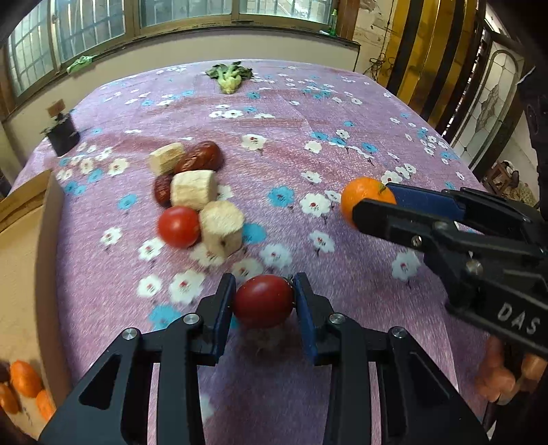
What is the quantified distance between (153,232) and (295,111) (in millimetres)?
248

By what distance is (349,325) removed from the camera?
7.2cm

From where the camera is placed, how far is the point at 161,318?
115 millimetres

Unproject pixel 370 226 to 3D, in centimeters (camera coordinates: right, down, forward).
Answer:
(5.4, 0.1, 9.6)

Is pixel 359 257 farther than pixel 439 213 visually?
Yes

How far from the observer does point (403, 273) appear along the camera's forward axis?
0.473ft

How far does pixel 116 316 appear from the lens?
0.362 ft

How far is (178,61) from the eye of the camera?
862 mm

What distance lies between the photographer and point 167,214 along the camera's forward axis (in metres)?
0.134

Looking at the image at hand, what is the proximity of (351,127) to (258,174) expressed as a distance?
0.183m

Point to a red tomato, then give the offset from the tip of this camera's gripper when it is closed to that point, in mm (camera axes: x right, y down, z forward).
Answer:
[263,300], offset (0, 2, -33)

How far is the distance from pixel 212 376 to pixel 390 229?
12.4 centimetres

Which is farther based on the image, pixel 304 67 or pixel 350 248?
pixel 304 67

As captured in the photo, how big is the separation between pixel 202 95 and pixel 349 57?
4.135ft

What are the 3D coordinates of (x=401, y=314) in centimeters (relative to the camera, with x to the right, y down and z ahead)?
(10.5, 6.9, 12.5)

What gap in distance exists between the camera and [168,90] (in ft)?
1.083

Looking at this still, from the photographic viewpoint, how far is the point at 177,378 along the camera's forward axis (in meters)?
0.048

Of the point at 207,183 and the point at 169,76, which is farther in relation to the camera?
the point at 169,76
